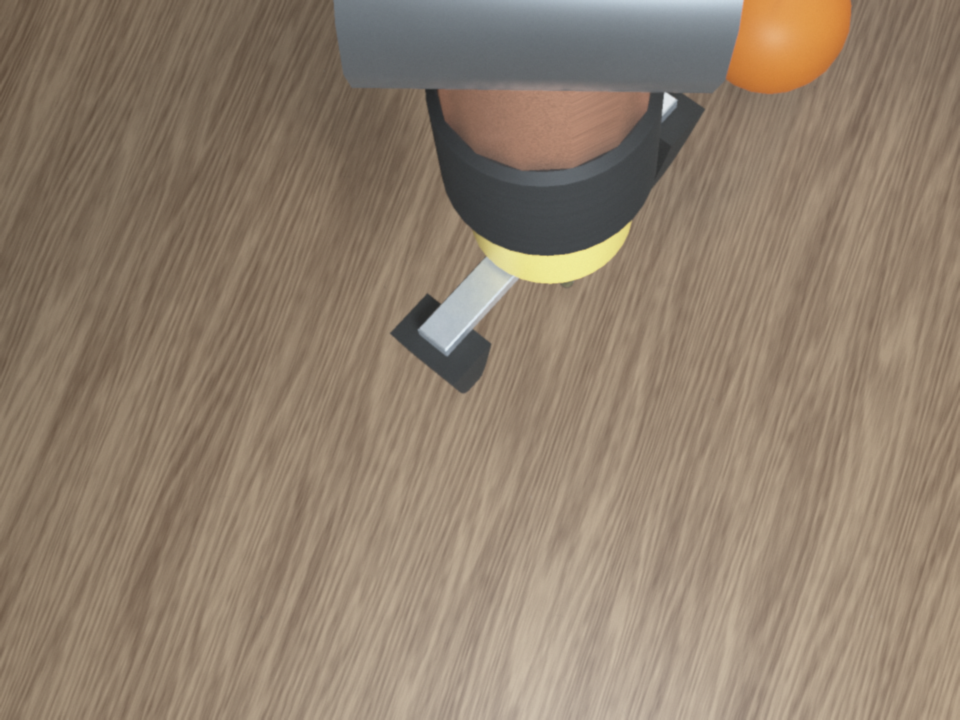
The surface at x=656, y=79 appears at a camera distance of 31.5 cm.
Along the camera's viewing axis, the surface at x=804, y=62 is 64.5 cm out.
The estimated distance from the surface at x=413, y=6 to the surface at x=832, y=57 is 41.2 cm.
